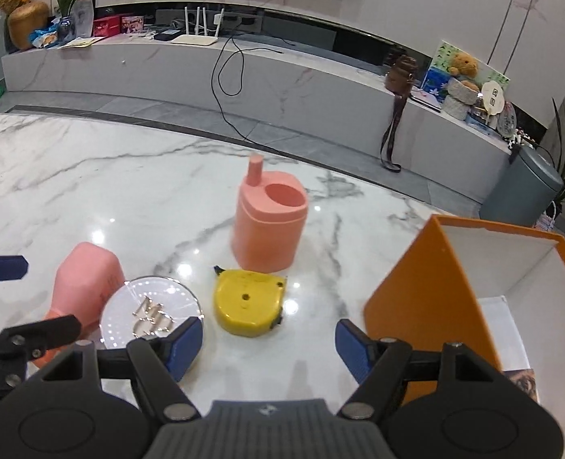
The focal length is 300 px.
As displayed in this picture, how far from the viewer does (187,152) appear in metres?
0.361

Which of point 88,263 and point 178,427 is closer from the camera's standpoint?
point 178,427

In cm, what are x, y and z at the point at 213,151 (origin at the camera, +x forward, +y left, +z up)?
(37.1, 8.6, 10.0)

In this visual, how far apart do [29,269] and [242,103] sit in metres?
1.180

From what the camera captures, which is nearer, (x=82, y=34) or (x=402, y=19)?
(x=402, y=19)

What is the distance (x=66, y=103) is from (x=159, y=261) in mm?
1639

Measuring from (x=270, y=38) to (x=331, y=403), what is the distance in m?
1.549

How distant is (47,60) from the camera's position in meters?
1.180

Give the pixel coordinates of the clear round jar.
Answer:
[151, 312]

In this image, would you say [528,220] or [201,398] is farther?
[528,220]

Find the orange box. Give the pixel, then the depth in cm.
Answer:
[433, 304], 15.8 cm

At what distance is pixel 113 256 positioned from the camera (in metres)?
0.196

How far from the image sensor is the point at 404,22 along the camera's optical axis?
39.89 inches

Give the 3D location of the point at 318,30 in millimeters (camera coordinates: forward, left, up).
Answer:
(1192, -177, 932)

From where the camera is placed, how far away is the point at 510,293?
280mm

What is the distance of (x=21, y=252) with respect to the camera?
0.216 m

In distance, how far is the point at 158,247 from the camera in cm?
25.7

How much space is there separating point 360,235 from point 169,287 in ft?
0.659

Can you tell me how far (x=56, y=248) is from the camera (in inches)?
9.06
